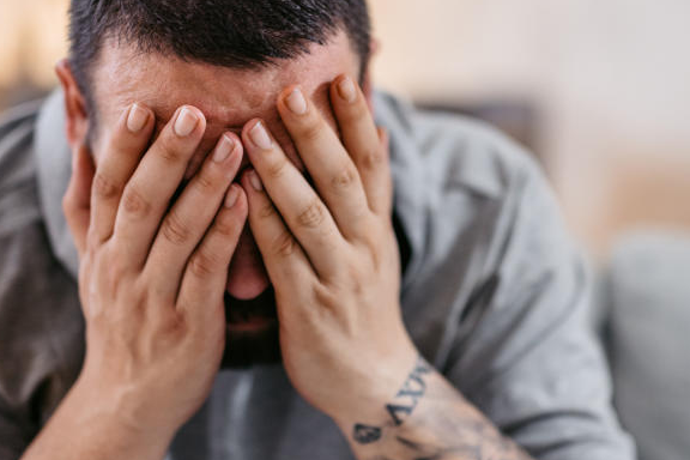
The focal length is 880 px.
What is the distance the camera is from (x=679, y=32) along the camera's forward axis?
249 cm

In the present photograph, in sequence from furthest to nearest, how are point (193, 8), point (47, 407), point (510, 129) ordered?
point (510, 129) → point (47, 407) → point (193, 8)

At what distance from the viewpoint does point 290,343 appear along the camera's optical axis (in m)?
0.72

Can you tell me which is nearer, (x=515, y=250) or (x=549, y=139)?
(x=515, y=250)

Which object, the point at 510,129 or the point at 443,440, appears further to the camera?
the point at 510,129

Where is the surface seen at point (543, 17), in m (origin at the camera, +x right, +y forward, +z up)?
(0.60, 2.66, 0.65)

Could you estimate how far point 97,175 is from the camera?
2.21 ft

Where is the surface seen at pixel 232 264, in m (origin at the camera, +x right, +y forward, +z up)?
(-0.09, 0.71, -0.03)

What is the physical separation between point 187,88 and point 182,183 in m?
0.08

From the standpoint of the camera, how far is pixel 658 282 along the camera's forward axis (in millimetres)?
1055

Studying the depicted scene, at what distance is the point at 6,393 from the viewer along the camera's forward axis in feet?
2.48

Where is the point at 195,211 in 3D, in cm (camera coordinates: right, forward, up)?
(-11, 66, 1)

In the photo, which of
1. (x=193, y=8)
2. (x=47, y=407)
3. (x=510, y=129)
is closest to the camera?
(x=193, y=8)

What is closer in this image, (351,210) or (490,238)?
(351,210)

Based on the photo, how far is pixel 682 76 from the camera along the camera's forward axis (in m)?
2.51

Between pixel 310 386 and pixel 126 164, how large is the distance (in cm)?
23

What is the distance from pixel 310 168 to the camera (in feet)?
2.18

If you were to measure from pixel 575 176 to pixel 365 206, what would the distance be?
2.11 metres

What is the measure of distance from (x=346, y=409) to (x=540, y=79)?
216 cm

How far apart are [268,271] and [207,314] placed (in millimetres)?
60

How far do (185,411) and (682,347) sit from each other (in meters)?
0.59

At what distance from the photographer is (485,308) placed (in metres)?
0.83

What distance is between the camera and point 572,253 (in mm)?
913
